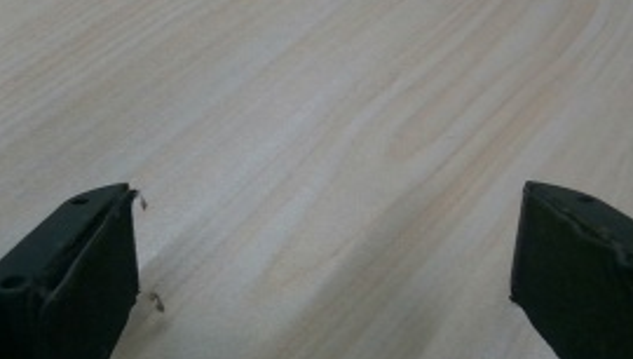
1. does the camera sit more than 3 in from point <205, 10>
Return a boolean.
true
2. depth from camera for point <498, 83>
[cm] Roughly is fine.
16 cm
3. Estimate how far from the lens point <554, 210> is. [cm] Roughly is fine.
9 cm
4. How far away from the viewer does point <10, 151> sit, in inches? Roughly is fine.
5 in
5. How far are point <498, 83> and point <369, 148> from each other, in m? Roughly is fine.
0.05 m
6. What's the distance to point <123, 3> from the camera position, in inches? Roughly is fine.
6 in
